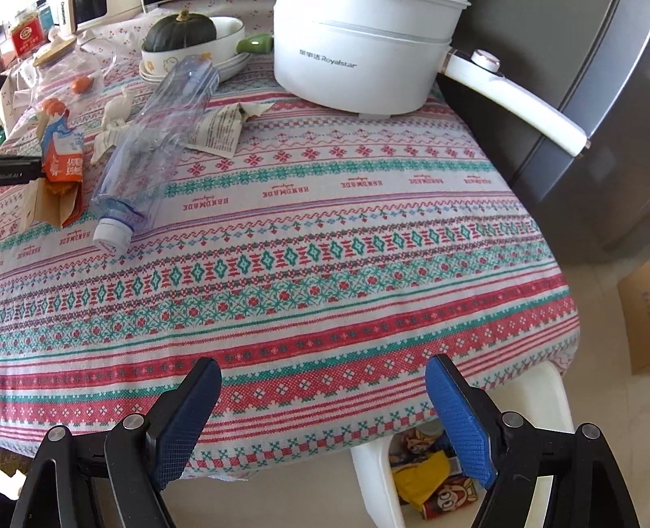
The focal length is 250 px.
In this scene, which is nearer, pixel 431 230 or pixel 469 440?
pixel 469 440

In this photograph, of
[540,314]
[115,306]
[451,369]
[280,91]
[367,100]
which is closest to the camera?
[451,369]

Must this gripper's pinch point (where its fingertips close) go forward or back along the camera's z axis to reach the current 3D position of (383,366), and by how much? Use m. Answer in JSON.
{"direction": "forward", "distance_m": 0.054}

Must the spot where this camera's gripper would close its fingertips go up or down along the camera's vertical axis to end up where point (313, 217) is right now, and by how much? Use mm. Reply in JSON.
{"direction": "up", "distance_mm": 79}

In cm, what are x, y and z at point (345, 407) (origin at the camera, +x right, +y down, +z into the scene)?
(1.3, 8.7, 16.6)

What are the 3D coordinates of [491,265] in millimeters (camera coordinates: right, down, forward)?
(153, -4, 231)

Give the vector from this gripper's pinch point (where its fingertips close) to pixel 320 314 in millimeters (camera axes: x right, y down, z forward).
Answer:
(-5, -5, 66)

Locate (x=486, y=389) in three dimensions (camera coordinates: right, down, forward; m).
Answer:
(0.123, 0.092, 0.181)

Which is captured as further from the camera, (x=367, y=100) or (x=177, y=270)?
(x=367, y=100)

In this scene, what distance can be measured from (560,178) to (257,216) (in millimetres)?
415

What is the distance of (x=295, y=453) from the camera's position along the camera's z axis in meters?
0.152

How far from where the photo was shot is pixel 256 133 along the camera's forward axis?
11.11 inches

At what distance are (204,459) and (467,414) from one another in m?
0.157

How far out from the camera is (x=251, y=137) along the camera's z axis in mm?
278

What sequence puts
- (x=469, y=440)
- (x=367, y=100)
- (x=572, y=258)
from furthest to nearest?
(x=572, y=258), (x=367, y=100), (x=469, y=440)

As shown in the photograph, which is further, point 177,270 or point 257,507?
point 257,507

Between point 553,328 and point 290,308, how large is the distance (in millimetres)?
245

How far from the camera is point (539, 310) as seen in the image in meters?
0.214

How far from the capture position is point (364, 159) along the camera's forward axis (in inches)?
10.99

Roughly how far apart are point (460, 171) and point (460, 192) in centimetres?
3.8

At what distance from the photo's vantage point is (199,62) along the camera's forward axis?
0.234 m

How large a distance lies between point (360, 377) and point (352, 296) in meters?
0.058

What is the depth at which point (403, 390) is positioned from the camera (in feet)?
0.574

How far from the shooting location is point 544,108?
23.3 centimetres

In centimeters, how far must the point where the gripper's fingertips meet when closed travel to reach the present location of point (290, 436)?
7.4

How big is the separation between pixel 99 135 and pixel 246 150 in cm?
16.4

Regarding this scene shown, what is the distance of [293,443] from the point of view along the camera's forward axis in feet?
0.499
